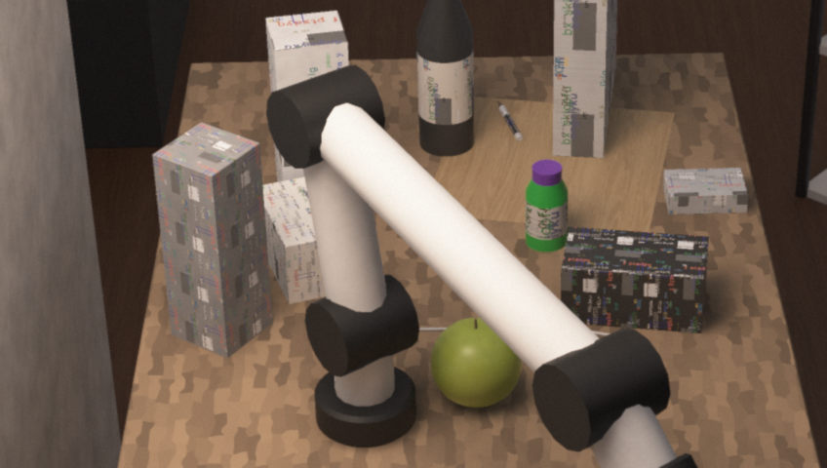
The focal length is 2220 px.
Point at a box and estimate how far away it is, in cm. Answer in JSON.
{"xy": [705, 191], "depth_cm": 229.1}
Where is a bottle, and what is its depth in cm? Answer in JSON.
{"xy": [546, 208], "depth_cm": 221.7}
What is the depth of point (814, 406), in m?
3.170
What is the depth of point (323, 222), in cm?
190.6
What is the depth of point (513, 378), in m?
2.007
